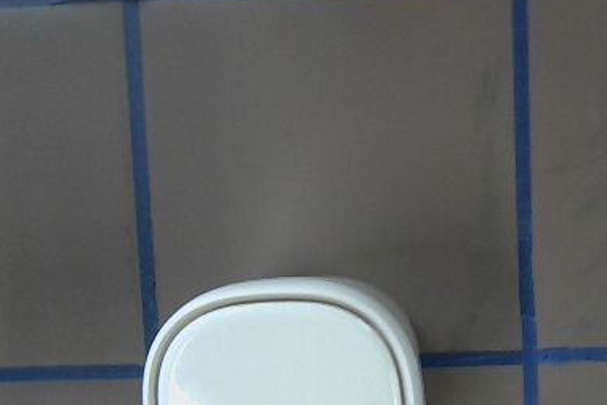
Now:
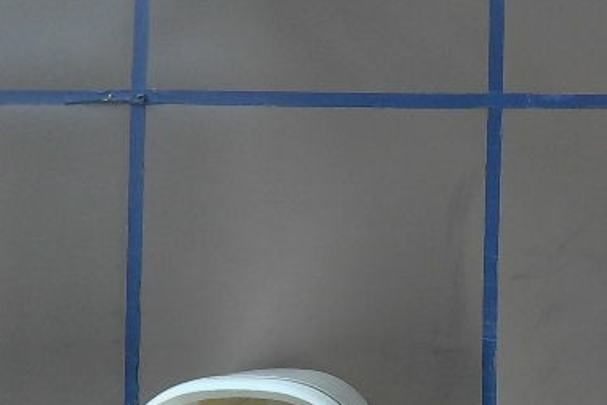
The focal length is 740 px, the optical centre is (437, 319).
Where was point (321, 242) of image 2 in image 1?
[340, 143]
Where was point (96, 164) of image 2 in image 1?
[92, 69]
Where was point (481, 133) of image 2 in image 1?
[506, 14]
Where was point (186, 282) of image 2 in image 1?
[199, 193]
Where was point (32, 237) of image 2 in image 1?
[30, 153]
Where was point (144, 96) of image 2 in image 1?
out of view
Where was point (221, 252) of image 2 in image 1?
[234, 158]
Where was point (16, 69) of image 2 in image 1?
out of view
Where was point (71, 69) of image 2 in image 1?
out of view
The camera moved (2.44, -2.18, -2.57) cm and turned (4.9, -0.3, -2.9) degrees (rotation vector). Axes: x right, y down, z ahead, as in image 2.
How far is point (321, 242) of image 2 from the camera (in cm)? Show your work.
In image 1: (340, 143)
Lens distortion: small
With the camera's turn undone = (340, 143) rotated by (-4.9, 0.3, 2.9) degrees = (353, 204)
Parallax in y = 204 - 242 = -38 px
Pixels from centre = 204 - 319 = -115 px
Depth = (focal length × move down - pixels from centre × move ahead) / parallax = (740 × (-2.18) - (-115) × (-2.57)) / (-38) = (-1613.2 - 295.55) / (-38) = -1908.75 / (-38) = 50.2 cm
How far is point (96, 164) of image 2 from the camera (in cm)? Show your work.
In image 1: (92, 69)
Lens distortion: small
With the camera's turn undone = (92, 69) rotated by (-4.9, 0.3, 2.9) degrees = (117, 122)
Parallax in y = 122 - 164 = -42 px
Pixels from centre = 122 - 319 = -197 px
Depth = (focal length × move down - pixels from centre × move ahead) / parallax = (740 × (-2.18) - (-197) × (-2.57)) / (-42) = (-1613.2 - 506.29) / (-42) = -2119.49 / (-42) = 50.5 cm
